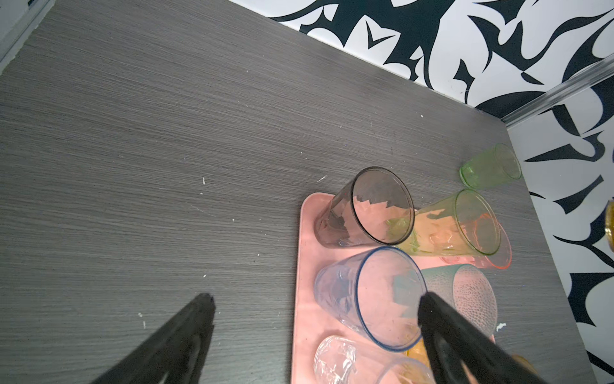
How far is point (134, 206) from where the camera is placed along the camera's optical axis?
26.6 centimetres

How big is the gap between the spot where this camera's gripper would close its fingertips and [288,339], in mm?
235

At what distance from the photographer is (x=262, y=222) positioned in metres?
0.318

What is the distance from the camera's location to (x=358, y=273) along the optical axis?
0.640ft

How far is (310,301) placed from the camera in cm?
30.3

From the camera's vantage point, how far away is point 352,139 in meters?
0.444

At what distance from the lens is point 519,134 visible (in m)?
0.745

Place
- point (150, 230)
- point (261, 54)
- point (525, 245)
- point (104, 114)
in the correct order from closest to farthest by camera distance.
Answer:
point (150, 230), point (104, 114), point (261, 54), point (525, 245)

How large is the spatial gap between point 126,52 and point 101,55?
0.030m

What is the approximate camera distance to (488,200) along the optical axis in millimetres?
552

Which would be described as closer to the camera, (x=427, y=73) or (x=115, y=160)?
(x=115, y=160)

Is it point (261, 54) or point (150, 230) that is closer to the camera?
point (150, 230)

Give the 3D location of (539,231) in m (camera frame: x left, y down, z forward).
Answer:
(-0.623, 0.126, 0.593)

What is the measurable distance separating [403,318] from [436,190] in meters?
0.340

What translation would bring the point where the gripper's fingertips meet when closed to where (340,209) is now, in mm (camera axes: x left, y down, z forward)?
(-30, -23, 148)

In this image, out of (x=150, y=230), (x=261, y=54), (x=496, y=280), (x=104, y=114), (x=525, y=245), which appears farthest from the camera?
(x=525, y=245)

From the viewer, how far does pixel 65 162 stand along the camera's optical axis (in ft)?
0.837

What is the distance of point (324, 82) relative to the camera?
1.538 feet

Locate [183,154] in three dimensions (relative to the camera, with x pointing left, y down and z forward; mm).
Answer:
(189, -38, 309)

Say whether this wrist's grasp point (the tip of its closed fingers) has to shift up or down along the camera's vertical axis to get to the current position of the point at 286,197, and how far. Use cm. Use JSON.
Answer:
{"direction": "up", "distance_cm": 3.0}

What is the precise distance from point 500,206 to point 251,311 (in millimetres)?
643

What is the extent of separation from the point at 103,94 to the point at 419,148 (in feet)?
1.925

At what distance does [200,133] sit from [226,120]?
46mm

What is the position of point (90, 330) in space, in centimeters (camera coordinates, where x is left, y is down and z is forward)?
(22.8, 14.0, 21.8)

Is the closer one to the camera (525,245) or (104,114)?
(104,114)

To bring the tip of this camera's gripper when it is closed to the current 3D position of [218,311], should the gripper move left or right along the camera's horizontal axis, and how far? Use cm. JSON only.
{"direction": "left", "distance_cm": 11.7}

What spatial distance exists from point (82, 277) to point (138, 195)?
3.71 inches
